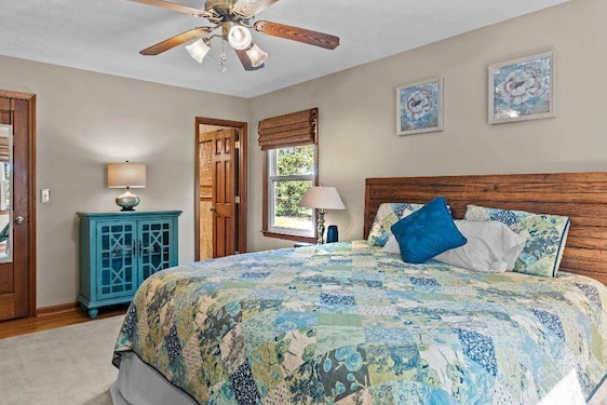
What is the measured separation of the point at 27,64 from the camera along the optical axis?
4005mm

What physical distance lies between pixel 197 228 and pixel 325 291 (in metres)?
3.55

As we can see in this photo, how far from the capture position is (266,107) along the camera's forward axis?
5290mm

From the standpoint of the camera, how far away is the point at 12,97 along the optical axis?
13.0 feet

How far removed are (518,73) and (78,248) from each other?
430 cm

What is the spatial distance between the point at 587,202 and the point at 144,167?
393 centimetres

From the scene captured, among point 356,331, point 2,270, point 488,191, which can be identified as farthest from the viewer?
point 2,270

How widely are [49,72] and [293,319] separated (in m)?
3.92

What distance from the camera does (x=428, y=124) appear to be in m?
3.48

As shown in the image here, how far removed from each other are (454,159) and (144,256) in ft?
10.4

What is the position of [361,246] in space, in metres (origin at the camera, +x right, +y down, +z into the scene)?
(0.47, 0.36, 3.40)

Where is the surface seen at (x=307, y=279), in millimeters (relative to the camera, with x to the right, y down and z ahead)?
(21, 403, 2187)

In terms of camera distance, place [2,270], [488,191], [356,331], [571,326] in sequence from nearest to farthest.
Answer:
1. [356,331]
2. [571,326]
3. [488,191]
4. [2,270]

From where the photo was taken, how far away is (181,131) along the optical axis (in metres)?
5.04

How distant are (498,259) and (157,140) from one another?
3.85 meters

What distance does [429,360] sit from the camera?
1236 mm

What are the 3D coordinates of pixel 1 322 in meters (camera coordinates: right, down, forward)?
(-2.79, 1.11, 3.92)

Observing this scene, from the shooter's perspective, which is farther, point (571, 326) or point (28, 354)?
point (28, 354)

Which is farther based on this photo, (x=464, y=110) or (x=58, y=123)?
(x=58, y=123)

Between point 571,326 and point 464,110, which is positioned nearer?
point 571,326

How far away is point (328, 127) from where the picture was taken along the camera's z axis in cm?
441

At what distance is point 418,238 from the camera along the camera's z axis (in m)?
2.73

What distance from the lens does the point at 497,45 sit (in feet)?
9.92
